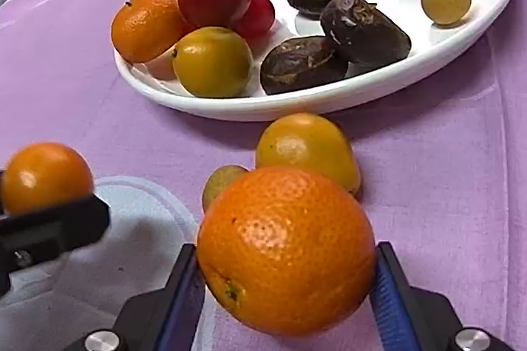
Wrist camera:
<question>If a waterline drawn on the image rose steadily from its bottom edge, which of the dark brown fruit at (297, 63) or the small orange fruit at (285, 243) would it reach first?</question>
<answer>the small orange fruit</answer>
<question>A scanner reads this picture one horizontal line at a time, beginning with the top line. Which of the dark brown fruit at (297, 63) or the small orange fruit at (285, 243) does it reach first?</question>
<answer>the dark brown fruit</answer>
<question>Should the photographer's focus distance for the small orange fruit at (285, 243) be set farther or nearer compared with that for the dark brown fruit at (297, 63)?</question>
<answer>nearer</answer>
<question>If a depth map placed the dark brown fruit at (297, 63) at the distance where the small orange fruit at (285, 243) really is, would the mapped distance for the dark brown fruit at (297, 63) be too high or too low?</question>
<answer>too low</answer>
